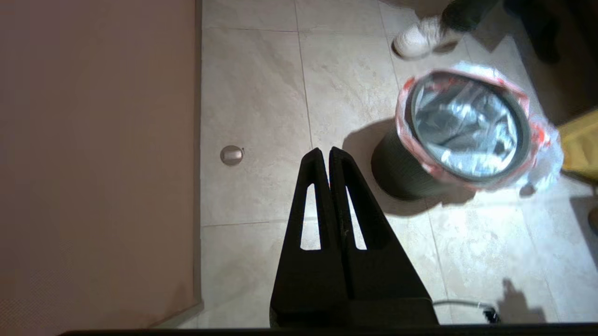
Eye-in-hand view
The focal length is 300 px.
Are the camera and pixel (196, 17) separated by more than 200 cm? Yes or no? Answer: No
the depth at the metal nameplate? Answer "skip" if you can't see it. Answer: skip
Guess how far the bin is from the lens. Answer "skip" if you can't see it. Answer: Around 72 cm
